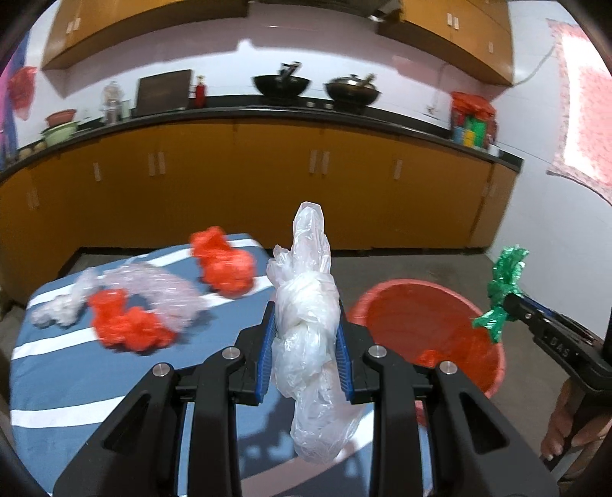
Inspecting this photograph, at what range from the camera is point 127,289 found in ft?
0.753

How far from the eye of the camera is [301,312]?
0.110m

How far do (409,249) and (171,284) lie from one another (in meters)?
1.507

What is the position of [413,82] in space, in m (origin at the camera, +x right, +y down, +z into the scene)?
(0.789, -1.215, 1.279)

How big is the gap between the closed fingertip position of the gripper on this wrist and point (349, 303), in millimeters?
962

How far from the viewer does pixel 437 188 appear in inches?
45.56

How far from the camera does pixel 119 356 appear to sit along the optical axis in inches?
8.30

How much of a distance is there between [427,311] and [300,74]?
1494 millimetres

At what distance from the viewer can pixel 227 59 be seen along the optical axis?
1.081 meters

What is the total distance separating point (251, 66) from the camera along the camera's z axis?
1135mm

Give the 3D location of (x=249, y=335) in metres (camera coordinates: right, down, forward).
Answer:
(-0.023, 0.035, 0.090)

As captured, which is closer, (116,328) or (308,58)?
(116,328)

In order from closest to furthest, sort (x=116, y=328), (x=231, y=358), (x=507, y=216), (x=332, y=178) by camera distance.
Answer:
(x=231, y=358)
(x=116, y=328)
(x=332, y=178)
(x=507, y=216)

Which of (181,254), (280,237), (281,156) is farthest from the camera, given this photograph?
(280,237)

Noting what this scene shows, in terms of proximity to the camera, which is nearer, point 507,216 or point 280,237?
point 280,237

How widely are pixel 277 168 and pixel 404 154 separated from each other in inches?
24.81

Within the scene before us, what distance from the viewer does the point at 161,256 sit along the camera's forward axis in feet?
1.300

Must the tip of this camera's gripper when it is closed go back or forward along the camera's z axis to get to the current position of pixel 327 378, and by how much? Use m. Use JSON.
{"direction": "back", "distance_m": 0.030}

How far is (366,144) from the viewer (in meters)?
0.993

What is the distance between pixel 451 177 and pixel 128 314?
4.837 ft

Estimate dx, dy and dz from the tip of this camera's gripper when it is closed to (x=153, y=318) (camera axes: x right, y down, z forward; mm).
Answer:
(-177, 47, 93)

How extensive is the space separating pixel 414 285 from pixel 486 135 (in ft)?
5.653

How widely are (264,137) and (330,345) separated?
99.2 cm

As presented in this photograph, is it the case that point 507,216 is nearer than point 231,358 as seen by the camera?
No

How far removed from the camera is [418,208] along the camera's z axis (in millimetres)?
1218

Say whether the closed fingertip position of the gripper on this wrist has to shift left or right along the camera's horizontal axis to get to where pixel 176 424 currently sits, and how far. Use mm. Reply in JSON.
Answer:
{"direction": "left", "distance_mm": 40}

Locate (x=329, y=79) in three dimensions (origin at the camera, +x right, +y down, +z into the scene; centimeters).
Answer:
(15.3, -110.2, 124.6)
